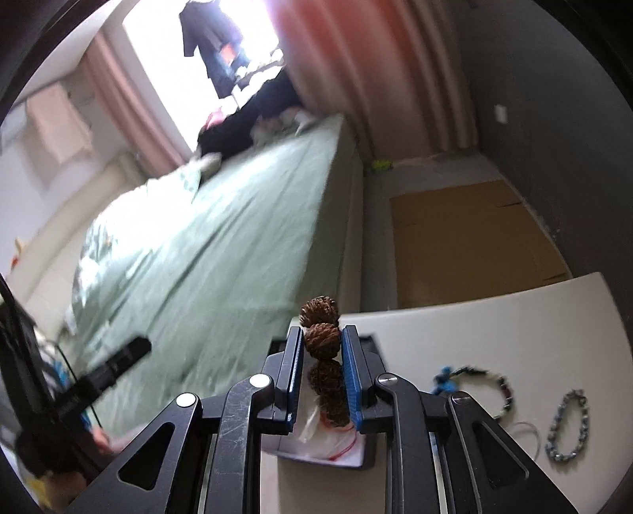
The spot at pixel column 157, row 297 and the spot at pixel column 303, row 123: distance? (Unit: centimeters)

115.3

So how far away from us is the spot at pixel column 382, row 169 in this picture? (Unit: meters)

1.450

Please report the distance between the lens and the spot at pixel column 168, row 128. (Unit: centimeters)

147.0

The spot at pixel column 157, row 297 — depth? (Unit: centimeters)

55.3

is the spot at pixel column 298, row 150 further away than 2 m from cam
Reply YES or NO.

NO.

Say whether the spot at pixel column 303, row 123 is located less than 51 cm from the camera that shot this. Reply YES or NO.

NO.

